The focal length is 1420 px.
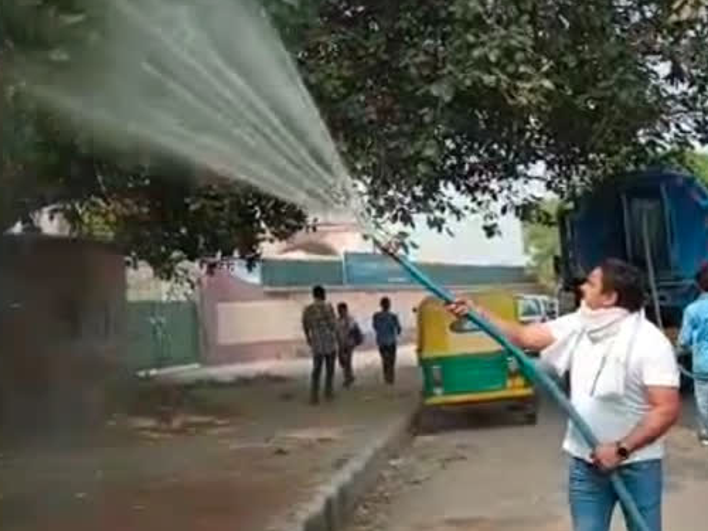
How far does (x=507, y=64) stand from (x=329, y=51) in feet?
4.66

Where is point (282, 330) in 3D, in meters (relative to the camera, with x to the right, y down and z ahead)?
(-1.76, 1.61, 34.93)

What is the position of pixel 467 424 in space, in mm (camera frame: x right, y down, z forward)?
(1324, 1842, 16442)

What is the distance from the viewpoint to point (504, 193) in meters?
17.8

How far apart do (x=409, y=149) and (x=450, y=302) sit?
4.77 meters

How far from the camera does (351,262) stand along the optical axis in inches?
1595

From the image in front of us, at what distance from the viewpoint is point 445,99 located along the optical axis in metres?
9.69

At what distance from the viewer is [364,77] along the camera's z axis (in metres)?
10.4

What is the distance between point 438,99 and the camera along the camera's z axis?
32.3ft

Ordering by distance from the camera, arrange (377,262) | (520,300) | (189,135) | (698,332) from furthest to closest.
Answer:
(377,262) > (520,300) > (698,332) > (189,135)

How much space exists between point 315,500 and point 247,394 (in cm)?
1179

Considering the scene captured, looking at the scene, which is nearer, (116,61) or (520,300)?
(116,61)

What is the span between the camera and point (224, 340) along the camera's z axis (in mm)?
31553

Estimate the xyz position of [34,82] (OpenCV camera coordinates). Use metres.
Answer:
(-1.81, -1.03, 8.02)

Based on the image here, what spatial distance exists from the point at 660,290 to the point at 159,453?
275 inches

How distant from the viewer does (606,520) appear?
541 cm

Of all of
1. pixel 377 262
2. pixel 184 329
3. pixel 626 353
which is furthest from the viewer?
pixel 377 262

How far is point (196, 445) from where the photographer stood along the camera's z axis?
45.4ft

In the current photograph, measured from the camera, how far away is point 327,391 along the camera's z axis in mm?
20018

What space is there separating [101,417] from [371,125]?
7829 mm

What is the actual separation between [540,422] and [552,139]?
3.81m

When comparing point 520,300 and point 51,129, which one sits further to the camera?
point 520,300

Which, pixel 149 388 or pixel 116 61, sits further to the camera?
pixel 149 388
